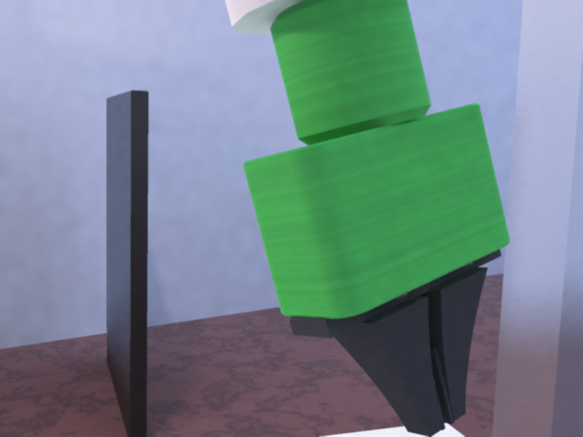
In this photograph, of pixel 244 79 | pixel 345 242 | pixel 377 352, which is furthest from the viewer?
pixel 244 79

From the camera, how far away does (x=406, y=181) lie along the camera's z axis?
0.740 ft

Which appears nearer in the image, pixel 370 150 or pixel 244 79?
pixel 370 150

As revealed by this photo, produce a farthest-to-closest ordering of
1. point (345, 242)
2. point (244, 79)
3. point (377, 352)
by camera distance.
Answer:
point (244, 79) → point (377, 352) → point (345, 242)

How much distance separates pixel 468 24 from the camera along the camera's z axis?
14.292ft

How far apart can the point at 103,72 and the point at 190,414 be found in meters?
1.532

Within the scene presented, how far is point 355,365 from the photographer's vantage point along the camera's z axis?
9.389 ft

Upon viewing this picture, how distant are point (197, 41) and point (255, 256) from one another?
1.094 m

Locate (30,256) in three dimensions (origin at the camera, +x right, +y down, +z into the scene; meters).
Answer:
(-1.086, 0.156, 2.957)

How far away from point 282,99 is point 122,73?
2.827 feet

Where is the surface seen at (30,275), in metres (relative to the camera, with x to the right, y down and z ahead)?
(-1.090, 0.239, 2.967)

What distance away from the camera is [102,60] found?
9.961 feet

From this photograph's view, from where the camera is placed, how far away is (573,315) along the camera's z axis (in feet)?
4.068

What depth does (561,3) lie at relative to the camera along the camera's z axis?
1.220 meters

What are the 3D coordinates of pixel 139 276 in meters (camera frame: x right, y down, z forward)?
(-0.434, 0.165, 2.031)

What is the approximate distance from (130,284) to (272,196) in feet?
6.168

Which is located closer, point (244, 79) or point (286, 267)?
point (286, 267)

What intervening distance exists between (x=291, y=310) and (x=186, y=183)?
10.378 ft

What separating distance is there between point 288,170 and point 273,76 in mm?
3423

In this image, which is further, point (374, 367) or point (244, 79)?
point (244, 79)

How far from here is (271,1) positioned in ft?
0.698

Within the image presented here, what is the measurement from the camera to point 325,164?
20.7 centimetres

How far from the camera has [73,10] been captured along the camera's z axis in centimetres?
293.8
